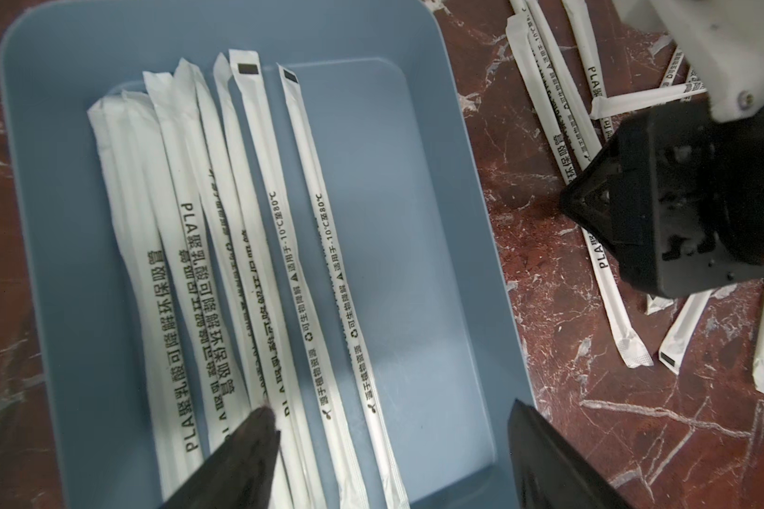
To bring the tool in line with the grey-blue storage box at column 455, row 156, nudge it right.
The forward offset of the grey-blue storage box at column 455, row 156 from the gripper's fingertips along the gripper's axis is 114 mm.
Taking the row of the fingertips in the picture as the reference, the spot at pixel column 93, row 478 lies below it.
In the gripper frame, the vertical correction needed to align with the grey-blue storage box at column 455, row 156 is 48 mm up.
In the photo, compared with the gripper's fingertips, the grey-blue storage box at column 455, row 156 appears higher.
